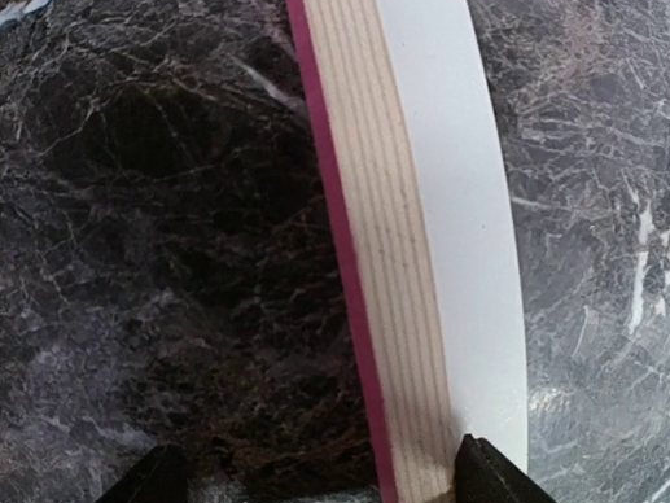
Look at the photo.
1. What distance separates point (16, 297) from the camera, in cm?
Maybe 8.6 cm.
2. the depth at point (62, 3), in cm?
It's about 8.1 cm away.
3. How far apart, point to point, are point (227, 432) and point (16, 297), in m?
Approximately 0.060 m.
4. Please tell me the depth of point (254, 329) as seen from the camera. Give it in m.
It's roughly 0.097 m from the lens.
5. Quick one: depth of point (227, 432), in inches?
It's roughly 3.9 in from the lens.
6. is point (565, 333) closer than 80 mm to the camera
No
